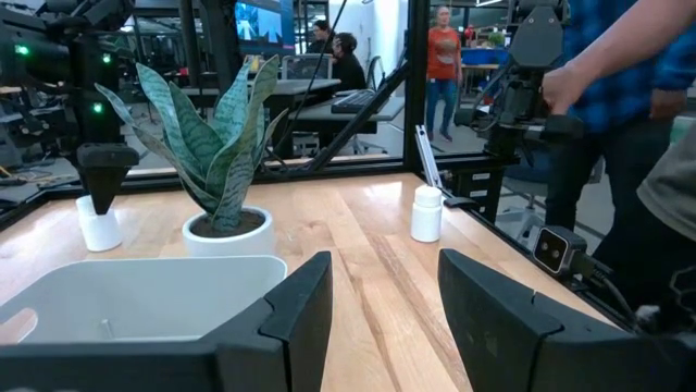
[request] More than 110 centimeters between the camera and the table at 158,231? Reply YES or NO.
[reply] NO
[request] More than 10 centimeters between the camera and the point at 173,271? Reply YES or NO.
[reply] YES
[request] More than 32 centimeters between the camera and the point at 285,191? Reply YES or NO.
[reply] YES
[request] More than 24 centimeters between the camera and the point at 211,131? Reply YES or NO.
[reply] YES
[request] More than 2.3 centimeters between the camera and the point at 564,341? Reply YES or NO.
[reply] YES
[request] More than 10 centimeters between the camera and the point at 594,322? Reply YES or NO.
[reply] NO
